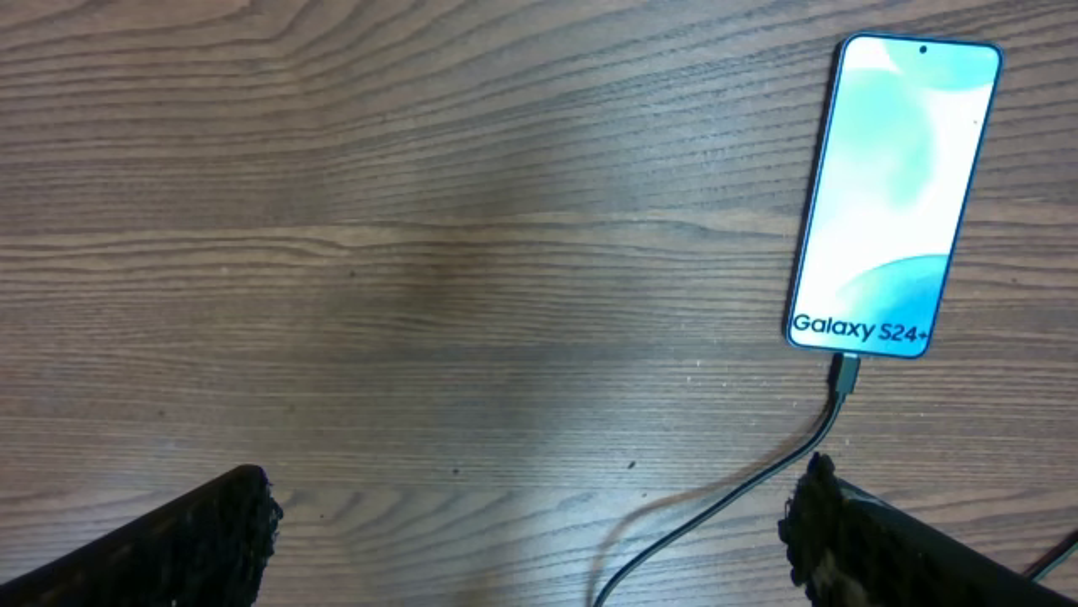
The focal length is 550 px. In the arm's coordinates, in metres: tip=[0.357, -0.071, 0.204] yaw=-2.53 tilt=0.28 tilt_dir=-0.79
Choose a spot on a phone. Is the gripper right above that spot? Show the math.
Phone: pixel (915, 83)
Going straight down, the gripper lands at: (557, 298)
Offset right in the image ≈ 0.172 m
Offset up in the image ≈ 0.111 m
Image right, in the arm's axes = (cos(yaw), sin(yaw)) = (cos(-2.53), sin(-2.53)) = (-0.819, -0.574)
Image up, in the arm's axes = (-sin(yaw), cos(yaw)) = (0.574, -0.819)
Move = offset right * image right + offset up * image up = 0.172 * (-0.819, -0.574) + 0.111 * (0.574, -0.819) = (-0.077, -0.190) m
Target = tip + move = (0.357, -0.071) + (-0.077, -0.190) = (0.280, -0.261) m
Distance to move = sqrt((-0.077)^2 + (-0.190)^2) = 0.205 m
Lined up (within 0.02 m)? 0.205 >= 0.02, so no
